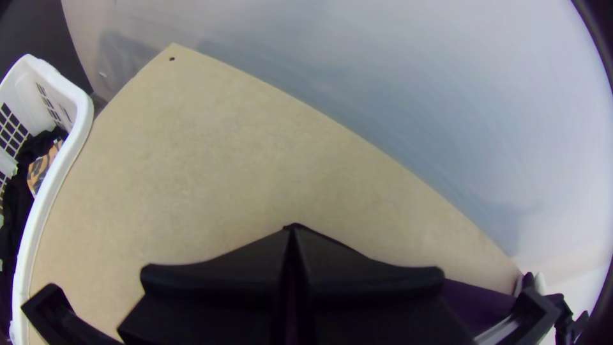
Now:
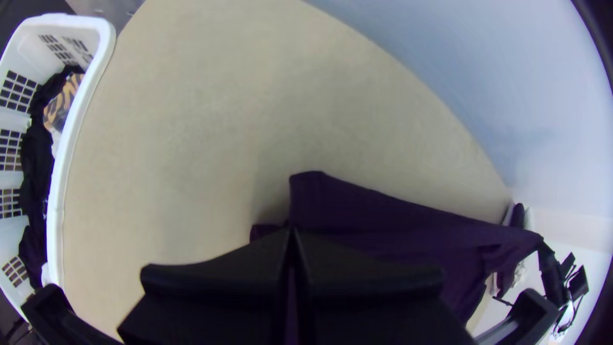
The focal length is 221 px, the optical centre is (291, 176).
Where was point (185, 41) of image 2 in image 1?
[163, 145]
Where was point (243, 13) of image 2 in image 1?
[232, 116]
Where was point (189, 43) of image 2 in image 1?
[168, 148]
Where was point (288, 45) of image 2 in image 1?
[283, 160]
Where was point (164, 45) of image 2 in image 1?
[139, 146]
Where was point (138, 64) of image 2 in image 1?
[110, 163]
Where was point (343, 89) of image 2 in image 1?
[348, 214]
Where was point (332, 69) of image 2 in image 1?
[335, 189]
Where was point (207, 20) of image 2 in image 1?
[191, 120]
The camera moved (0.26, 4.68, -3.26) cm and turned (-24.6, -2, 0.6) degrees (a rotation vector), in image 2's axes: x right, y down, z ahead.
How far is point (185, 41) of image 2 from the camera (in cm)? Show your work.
Same point in image 1: (163, 145)
Lens distortion: too large to triangulate
Depth ≈ 18.4 cm
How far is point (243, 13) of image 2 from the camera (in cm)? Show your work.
Same point in image 1: (232, 116)
Lens distortion: too large to triangulate
Depth ≈ 19.8 cm
